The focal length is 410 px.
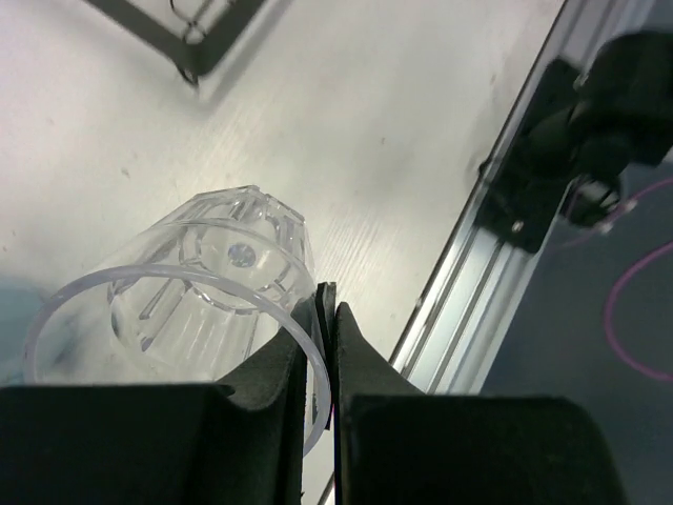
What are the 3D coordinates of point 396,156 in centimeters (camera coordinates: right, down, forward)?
(5.0, -9.2, 37.8)

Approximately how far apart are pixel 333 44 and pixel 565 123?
20.8cm

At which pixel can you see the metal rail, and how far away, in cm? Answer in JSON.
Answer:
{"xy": [473, 273], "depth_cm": 38.8}

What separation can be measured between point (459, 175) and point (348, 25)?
0.171 m

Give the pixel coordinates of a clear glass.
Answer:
[189,285]

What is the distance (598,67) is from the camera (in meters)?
0.294

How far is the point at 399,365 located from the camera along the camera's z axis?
36.6cm

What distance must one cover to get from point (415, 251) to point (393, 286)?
0.039 meters

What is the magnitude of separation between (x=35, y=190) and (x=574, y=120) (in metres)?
0.407

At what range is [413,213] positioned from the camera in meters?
0.380

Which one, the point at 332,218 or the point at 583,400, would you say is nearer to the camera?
the point at 332,218

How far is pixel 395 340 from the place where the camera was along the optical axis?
1.216 ft

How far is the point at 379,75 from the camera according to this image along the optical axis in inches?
14.86

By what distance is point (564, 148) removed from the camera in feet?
1.069

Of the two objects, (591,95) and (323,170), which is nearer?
(591,95)

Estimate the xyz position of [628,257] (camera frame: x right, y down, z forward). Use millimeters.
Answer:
(304, 2, 433)

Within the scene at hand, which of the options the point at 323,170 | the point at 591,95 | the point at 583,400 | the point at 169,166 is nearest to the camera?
the point at 591,95

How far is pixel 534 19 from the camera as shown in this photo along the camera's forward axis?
1.381 feet

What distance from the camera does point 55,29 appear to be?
0.314 metres
